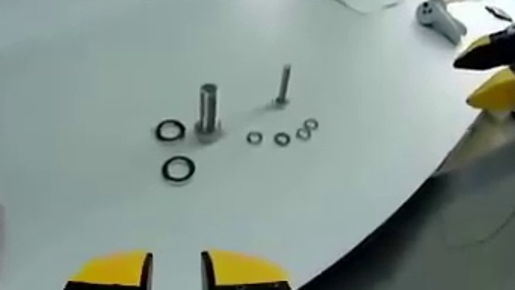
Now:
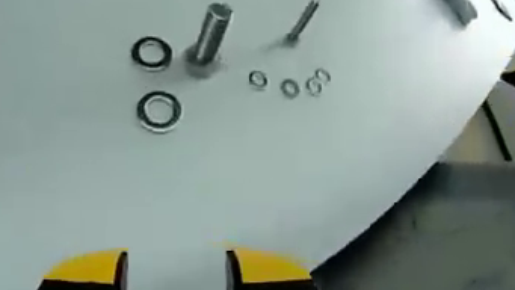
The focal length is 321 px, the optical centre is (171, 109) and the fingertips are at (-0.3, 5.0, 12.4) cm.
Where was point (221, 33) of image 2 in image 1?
[213, 106]
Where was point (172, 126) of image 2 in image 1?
[189, 179]
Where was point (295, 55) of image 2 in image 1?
[284, 112]
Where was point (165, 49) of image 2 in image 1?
[180, 127]
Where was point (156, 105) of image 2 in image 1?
[175, 166]
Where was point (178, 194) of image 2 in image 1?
[197, 227]
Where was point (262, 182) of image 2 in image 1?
[264, 212]
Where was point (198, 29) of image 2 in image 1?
[198, 106]
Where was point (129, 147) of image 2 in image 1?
[155, 198]
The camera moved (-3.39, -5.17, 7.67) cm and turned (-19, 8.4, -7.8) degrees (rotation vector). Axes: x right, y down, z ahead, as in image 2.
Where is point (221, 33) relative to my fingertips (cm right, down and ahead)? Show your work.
Same point in image 1: (213, 106)
Lens distortion: small
Without the rotation = (213, 106) rotated by (19, -8.4, 7.8) degrees = (174, -1)
Disparity in x = 174 - 221 = -47 px
Pixels from centre = 174 - 171 = 3 px
Depth = (focal length * move right - pixels from centre * move ahead) / disparity = (321 * (-3.39) - 3 * 7.67) / (-47) = (-1088.19 - 23.01) / (-47) = -1111.2 / (-47) = 23.6 cm
Right of the camera: about 3.8 cm
Down from the camera: about -5.7 cm
Offset = (right, down, depth) - fingertips = (3.8, -5.7, 23.6) - (-0.3, 5.0, 12.4) = (4.1, -10.7, 11.2) cm
Would the fingertips close on that exact spot? no
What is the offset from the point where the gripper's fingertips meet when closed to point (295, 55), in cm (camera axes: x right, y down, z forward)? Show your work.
Same point in image 1: (284, 112)
Lens distortion: small
Without the rotation = (284, 112) rotated by (19, -8.4, 7.8) degrees = (243, 17)
Disparity in x = 243 - 295 = -52 px
Pixels from centre = 243 - 171 = 72 px
Depth = (focal length * move right - pixels from centre * move ahead) / disparity = (321 * (-3.39) - 72 * 7.67) / (-52) = (-1088.19 - 552.24) / (-52) = -1640.43 / (-52) = 31.5 cm
Right of the camera: about 13.0 cm
Down from the camera: about -5.7 cm
Offset = (right, down, depth) - fingertips = (13.0, -5.7, 31.5) - (-0.3, 5.0, 12.4) = (13.3, -10.7, 19.1) cm
Would the fingertips close on that exact spot? no
